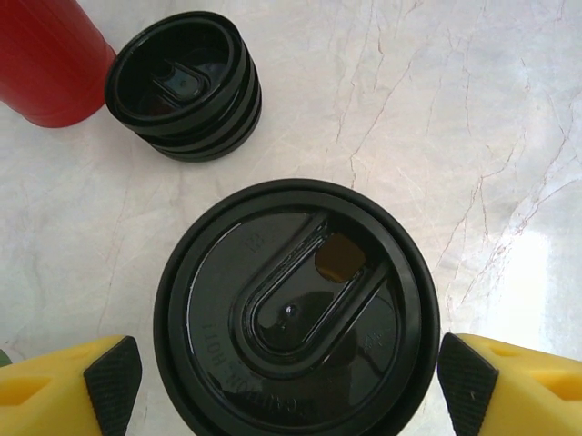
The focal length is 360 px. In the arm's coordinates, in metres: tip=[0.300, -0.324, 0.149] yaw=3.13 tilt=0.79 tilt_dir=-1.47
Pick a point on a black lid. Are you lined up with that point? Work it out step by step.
Black lid: pixel (296, 313)
Where the gripper would land if it went straight down: (296, 351)
Gap right in the image: about 0.001 m
Gap up in the image: about 0.011 m
Image right, in the arm's axes = (cos(yaw), sin(yaw)) = (cos(3.13), sin(3.13)) = (-1.000, 0.012)
Image up, in the arm's axes = (-sin(yaw), cos(yaw)) = (-0.012, -1.000)
Move = gap right * image right + gap up * image up = 0.001 * (-1.000, 0.012) + 0.011 * (-0.012, -1.000) = (-0.001, -0.011) m
Target = tip + move = (0.300, -0.324) + (-0.001, -0.011) = (0.299, -0.335) m
Length of the move = sqrt((-0.001)^2 + (-0.011)^2) = 0.011 m
Lined up (within 0.02 m)? 0.011 < 0.02, so yes
